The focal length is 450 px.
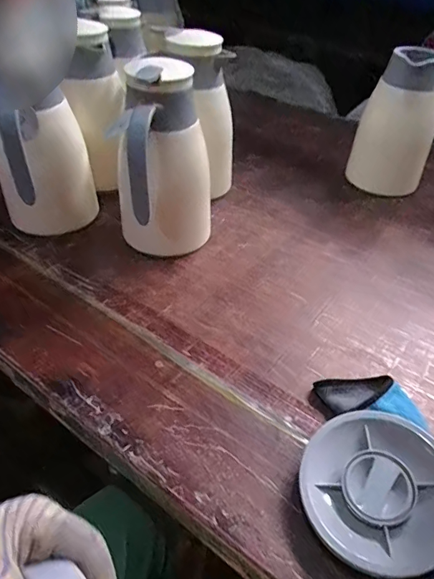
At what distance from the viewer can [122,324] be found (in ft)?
1.852

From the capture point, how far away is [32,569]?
256 millimetres

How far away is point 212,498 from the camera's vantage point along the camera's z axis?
41.0 centimetres

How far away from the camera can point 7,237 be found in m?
0.684

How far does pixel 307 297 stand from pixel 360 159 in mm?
350

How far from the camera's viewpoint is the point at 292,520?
15.88 inches

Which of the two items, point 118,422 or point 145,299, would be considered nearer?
point 118,422

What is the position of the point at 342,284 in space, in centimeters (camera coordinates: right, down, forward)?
(18.0, -0.7, 64.0)

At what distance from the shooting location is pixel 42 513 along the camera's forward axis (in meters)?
0.267

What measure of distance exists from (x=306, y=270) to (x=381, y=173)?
29.2 centimetres

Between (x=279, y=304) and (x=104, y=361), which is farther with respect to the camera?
(x=279, y=304)

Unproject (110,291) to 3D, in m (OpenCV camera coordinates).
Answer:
(-0.145, 0.003, 0.605)

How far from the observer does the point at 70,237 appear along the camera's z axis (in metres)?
0.674

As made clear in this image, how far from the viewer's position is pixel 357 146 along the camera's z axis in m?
0.824

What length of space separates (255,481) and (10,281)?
399 millimetres

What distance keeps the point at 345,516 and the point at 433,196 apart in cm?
65.0

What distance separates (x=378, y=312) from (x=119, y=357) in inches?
13.72

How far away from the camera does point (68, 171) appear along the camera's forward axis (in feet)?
2.579

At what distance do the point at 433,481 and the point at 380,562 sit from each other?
0.276 feet

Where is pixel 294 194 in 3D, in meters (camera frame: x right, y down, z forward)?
(0.142, -0.174, 0.813)

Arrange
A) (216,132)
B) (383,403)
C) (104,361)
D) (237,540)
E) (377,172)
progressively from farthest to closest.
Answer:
(377,172) → (216,132) → (104,361) → (383,403) → (237,540)

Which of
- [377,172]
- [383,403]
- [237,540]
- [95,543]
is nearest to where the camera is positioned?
[95,543]

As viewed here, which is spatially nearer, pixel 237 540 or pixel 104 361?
pixel 237 540
